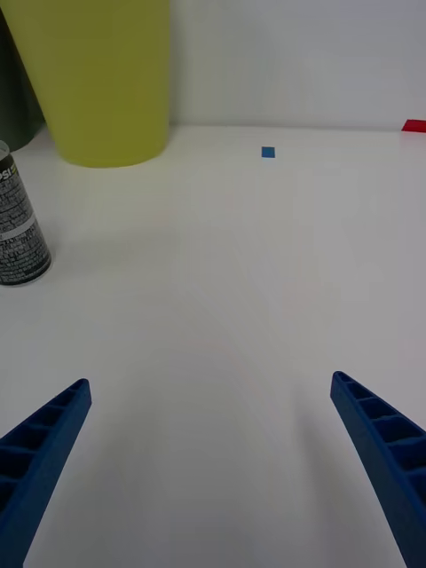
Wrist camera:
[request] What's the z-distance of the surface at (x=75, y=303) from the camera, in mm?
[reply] About 278 mm.
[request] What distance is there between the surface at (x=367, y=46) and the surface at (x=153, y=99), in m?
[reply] About 0.330 m, straight-line.
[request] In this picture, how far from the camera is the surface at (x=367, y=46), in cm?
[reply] Close to 50.2 cm.
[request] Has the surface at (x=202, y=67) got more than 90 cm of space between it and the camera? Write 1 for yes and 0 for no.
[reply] 0
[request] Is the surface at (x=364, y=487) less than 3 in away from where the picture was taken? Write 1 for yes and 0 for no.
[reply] 0
